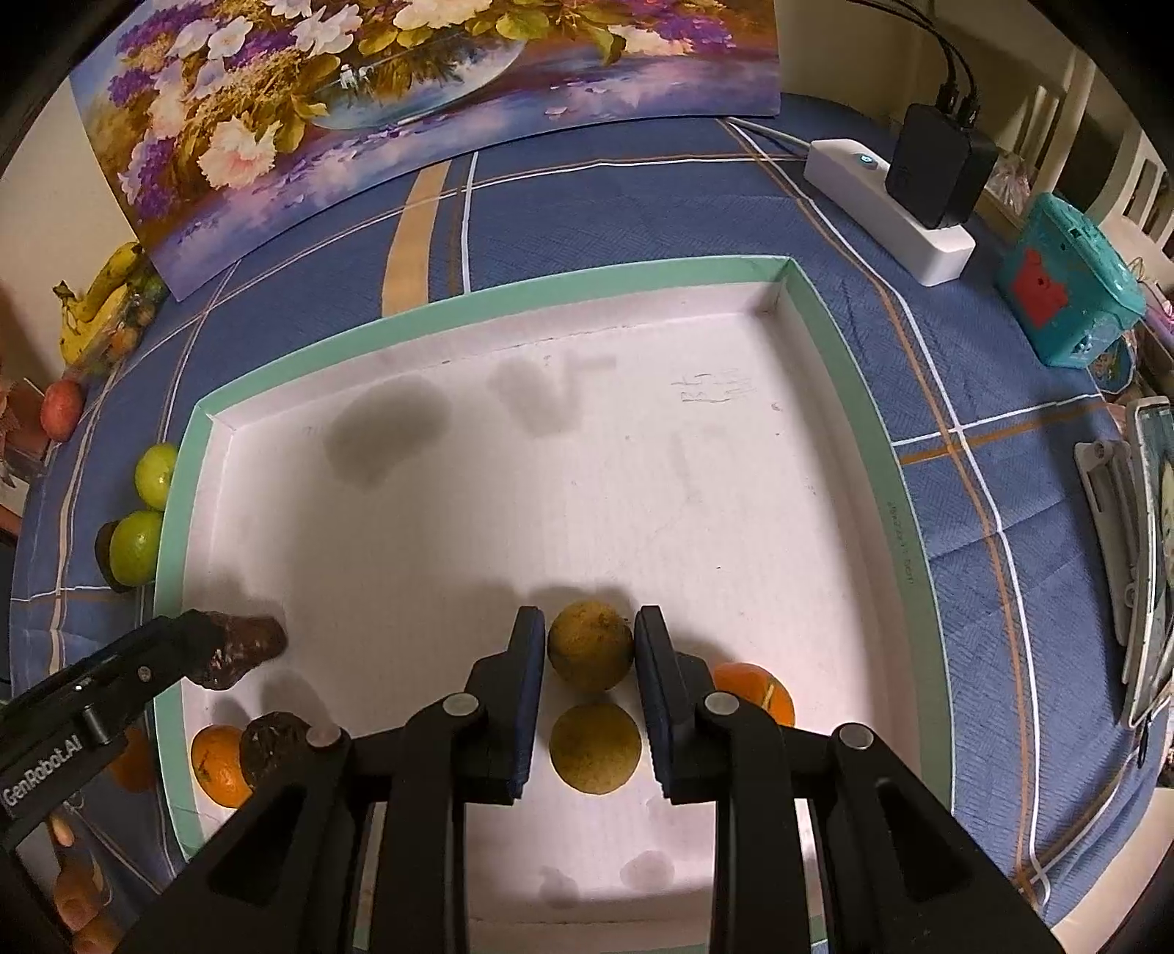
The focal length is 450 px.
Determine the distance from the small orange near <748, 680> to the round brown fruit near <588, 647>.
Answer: 4.2 cm
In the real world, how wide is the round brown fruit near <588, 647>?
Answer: 2.5 cm
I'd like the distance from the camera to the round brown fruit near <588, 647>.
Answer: 11.5 cm
